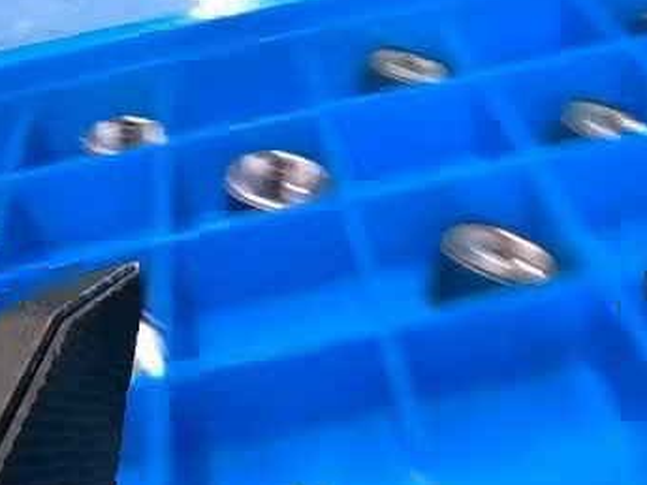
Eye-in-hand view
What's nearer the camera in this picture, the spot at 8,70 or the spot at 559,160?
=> In the depth comparison of the spot at 8,70 and the spot at 559,160, the closer one is the spot at 559,160.
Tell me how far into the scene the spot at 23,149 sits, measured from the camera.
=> The distance between the lens and the spot at 23,149 is 26.8 cm.
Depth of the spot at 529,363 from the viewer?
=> The camera is separated from the spot at 529,363 by 19.2 cm.
